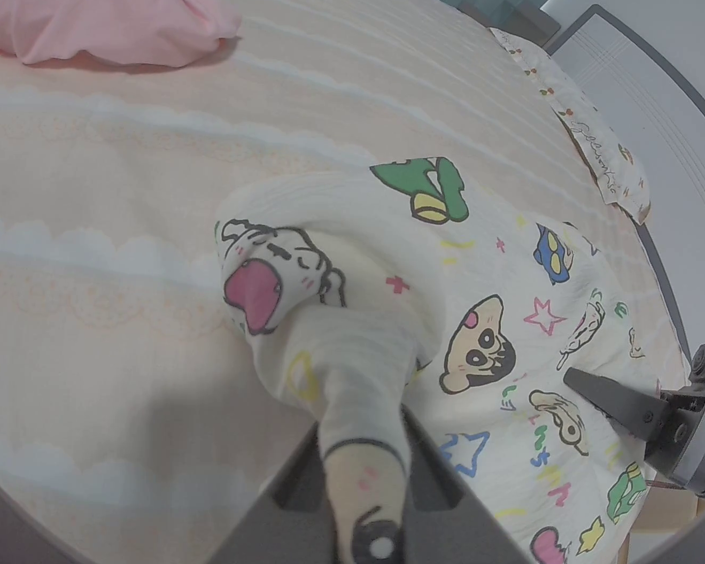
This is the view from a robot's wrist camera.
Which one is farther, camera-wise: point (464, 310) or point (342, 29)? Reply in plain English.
Point (342, 29) is the more distant one.
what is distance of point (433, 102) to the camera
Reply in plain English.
It's roughly 8.9 in from the lens.
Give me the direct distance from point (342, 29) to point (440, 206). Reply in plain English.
Looks like 9.8 in.
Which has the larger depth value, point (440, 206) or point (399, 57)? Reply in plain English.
Point (399, 57) is further.
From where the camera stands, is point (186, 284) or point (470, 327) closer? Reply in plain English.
Closer: point (186, 284)
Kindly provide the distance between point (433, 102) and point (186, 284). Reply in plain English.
I get 10.1 in.
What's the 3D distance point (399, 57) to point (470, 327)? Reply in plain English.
That's roughly 11.4 in.
